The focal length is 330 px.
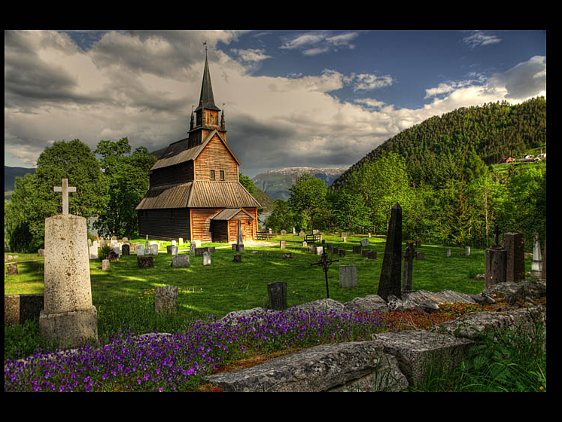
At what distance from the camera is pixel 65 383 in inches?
145

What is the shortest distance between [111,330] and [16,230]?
106ft

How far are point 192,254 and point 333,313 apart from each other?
17.1 meters

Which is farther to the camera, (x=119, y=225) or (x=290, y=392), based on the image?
(x=119, y=225)

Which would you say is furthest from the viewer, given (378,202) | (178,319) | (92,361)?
(378,202)

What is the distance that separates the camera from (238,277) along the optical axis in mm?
14890

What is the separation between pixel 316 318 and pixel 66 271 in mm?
4420

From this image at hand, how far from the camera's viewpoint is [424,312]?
24.1 ft

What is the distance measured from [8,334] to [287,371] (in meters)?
5.05

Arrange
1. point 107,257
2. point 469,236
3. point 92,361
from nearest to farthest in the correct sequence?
point 92,361 → point 107,257 → point 469,236

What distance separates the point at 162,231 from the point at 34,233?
1142cm

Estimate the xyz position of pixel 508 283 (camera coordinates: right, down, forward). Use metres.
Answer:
(6.18, 1.97, 9.05)

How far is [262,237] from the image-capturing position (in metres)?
35.8

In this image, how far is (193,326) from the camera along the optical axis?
588 cm

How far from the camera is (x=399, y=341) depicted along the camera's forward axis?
13.8 feet

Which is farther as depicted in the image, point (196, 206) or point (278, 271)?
point (196, 206)

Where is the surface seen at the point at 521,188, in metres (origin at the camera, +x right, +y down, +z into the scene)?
(11.81, -1.09, 16.40)

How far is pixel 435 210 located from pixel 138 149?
37.1 meters

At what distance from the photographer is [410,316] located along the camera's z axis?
636 centimetres

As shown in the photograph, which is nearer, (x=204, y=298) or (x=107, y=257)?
(x=204, y=298)

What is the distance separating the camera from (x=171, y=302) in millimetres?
9097

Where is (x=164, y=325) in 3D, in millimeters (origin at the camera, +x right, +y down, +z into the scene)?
(-2460, 2402, 6907)

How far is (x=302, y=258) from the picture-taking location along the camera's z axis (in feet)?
68.5
